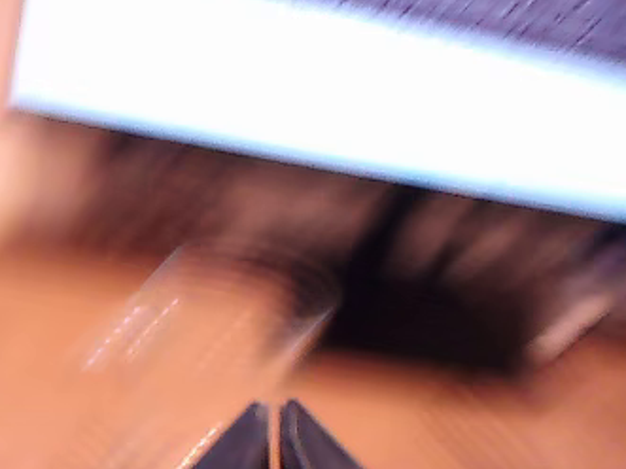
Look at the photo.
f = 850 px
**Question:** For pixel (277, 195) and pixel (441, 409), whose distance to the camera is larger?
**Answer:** pixel (277, 195)

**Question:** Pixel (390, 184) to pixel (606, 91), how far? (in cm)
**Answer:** about 16.7 centimetres

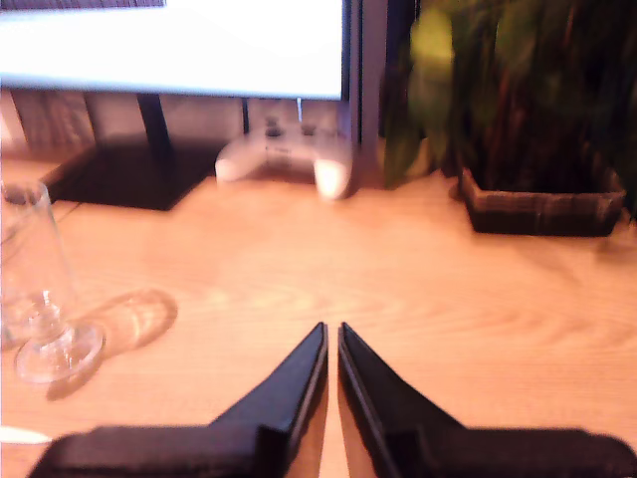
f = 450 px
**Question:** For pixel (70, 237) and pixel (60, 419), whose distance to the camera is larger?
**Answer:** pixel (70, 237)

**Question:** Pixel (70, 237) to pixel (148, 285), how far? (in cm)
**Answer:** about 12.6 centimetres

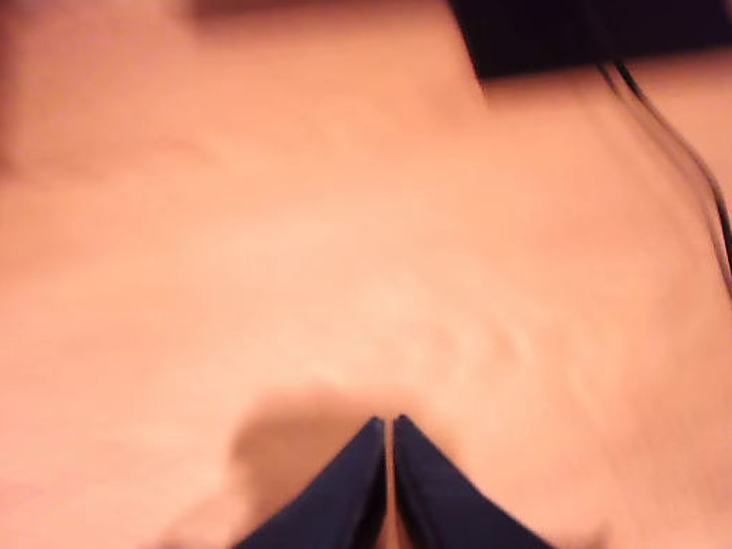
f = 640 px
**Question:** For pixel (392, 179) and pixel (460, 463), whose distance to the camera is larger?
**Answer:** pixel (392, 179)

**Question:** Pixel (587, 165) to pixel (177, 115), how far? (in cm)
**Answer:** about 24.6 centimetres

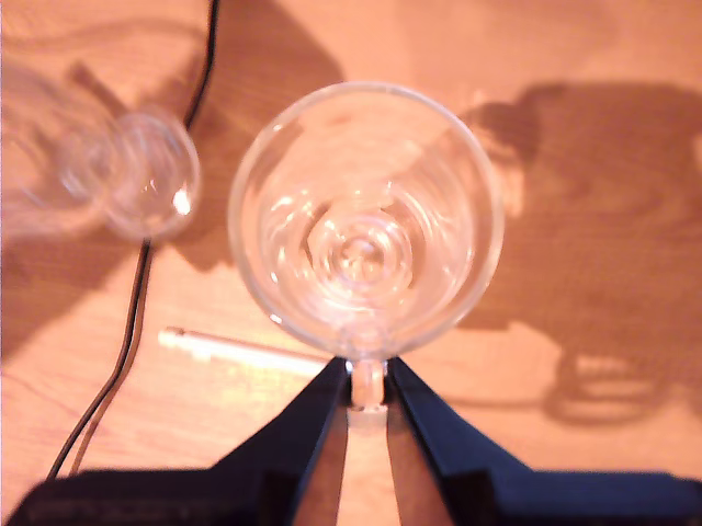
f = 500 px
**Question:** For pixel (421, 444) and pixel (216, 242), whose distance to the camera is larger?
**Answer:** pixel (216, 242)

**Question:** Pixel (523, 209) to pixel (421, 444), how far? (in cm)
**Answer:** about 21.7 centimetres

